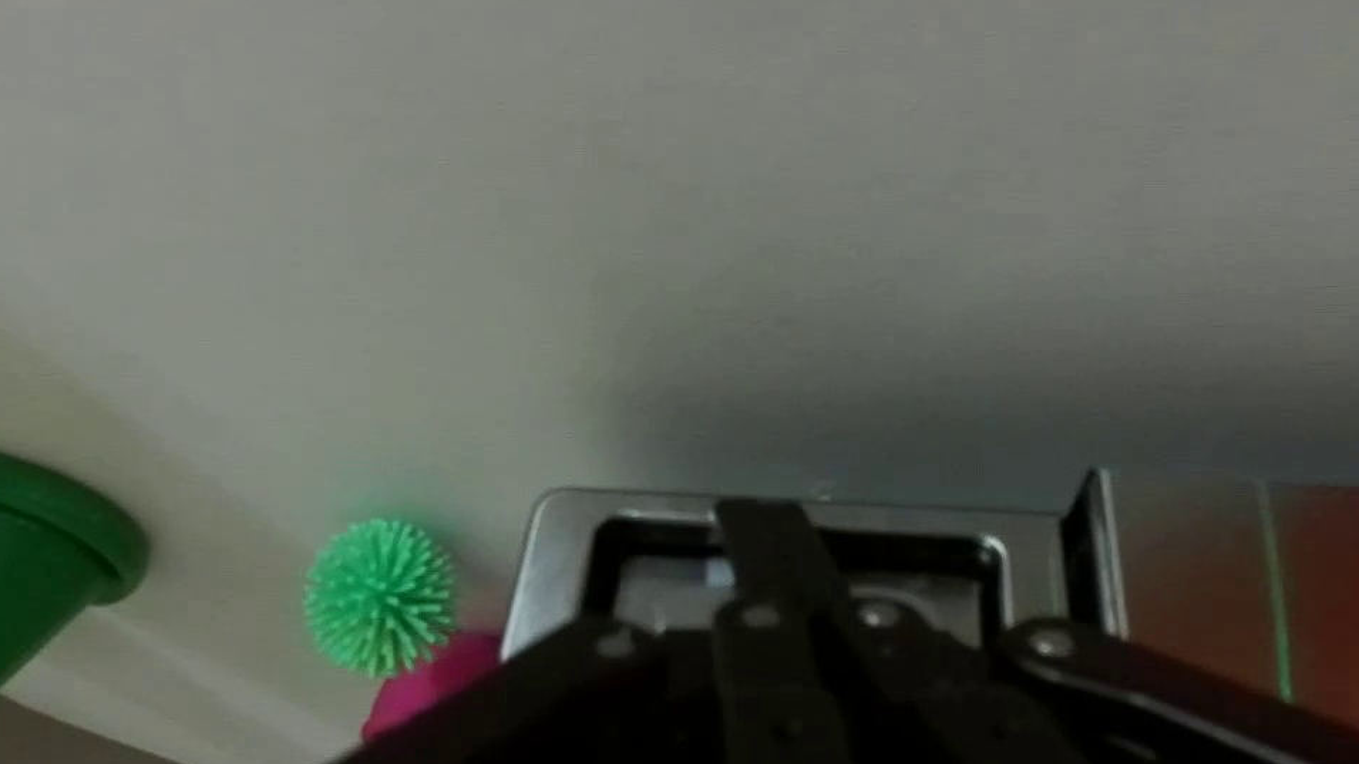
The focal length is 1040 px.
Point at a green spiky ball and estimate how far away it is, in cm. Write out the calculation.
Location: (382, 578)
Endpoints: (378, 520), (378, 676)
Span in the image = 676 - 520 = 156 px
Real span ≈ 3.8 cm
Distance = focal length * real span / span in the image = 1040 * 3.8 / 156 = 25.3 cm
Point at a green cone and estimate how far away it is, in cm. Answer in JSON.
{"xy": [27, 549], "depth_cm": 28.0}
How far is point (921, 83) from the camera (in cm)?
13.7
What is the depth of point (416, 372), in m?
0.212
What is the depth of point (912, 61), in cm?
13.4
